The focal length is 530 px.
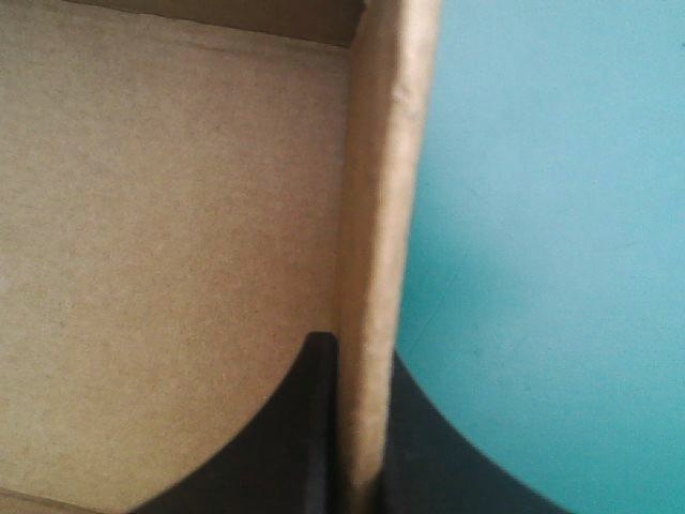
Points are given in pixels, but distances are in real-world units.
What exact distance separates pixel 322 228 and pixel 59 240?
0.286 feet

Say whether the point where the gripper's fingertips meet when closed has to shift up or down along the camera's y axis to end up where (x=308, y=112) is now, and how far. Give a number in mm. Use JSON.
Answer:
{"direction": "up", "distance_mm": 69}

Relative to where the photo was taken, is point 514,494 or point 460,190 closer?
point 514,494

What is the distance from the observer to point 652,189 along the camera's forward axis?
0.579 feet

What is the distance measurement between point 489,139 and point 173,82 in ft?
0.343

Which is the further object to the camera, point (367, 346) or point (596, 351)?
point (596, 351)

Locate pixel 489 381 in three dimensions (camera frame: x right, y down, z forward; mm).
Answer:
(52, 53, 187)

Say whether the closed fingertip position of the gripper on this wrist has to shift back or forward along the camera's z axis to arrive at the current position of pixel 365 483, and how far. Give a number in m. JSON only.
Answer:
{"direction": "back", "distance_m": 0.045}

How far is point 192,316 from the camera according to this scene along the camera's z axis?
17.6cm

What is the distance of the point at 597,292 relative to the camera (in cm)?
18.1

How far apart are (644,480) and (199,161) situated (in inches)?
7.35

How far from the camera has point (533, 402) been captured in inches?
7.33

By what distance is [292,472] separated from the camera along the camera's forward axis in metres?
0.068

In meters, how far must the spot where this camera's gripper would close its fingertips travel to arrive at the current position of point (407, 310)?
0.069

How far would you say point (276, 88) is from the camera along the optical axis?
0.164 metres

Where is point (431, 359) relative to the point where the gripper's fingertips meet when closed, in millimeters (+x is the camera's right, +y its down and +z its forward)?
(31, 13, 66)

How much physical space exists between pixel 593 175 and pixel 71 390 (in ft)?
0.629

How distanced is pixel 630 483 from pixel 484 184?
0.116 m

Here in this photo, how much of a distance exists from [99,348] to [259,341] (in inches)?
2.17

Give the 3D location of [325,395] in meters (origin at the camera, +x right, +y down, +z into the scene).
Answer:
(-0.003, 0.028, 0.090)

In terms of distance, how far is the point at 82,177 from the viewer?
0.172 metres

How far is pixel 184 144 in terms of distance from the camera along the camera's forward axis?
168mm

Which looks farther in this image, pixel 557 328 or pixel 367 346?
pixel 557 328

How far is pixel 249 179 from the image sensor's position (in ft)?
0.551

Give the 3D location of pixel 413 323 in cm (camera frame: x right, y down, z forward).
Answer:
(2.6, 3.3, 18.8)
